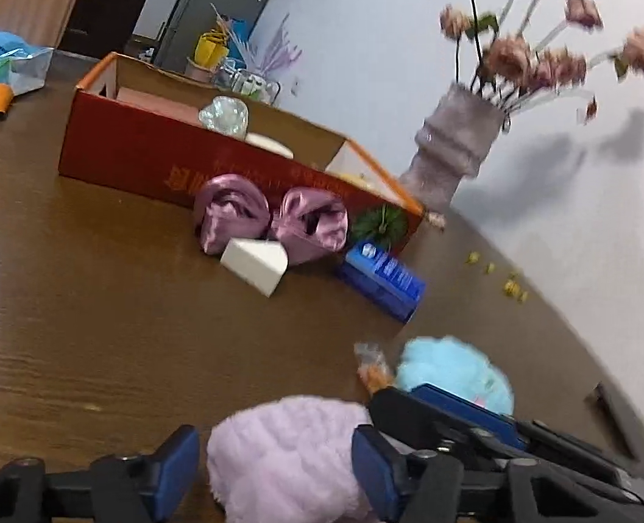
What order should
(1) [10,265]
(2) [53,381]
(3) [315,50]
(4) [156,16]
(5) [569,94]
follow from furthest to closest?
(4) [156,16]
(3) [315,50]
(5) [569,94]
(1) [10,265]
(2) [53,381]

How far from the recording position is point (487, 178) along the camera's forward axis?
38.88 inches

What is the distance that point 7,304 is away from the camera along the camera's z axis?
0.603 feet

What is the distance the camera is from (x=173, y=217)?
13.18 inches

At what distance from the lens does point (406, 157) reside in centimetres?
127.1

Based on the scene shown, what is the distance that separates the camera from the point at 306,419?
0.15 meters

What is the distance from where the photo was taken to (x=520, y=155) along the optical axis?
916 millimetres

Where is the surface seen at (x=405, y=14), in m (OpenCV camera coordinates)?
(0.304, -0.866, 1.408)

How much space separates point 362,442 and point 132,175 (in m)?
0.28

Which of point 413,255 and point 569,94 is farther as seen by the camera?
point 569,94

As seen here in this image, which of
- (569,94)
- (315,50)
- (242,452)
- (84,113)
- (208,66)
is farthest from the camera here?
(208,66)

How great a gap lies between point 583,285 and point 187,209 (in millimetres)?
700

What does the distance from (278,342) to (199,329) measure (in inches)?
2.01

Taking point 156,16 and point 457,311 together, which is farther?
point 156,16

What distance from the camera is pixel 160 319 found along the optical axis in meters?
0.23

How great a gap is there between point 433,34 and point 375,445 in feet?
4.67

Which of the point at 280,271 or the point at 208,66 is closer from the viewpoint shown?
the point at 280,271

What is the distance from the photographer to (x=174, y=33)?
2682 millimetres

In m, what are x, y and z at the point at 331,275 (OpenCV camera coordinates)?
(0.008, 0.011, 0.387)

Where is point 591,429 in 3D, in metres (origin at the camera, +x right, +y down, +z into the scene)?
(0.305, 0.172, 0.416)

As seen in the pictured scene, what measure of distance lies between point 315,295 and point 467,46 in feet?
3.59

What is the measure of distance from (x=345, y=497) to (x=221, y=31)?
306.1 centimetres

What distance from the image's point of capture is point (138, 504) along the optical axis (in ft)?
0.23
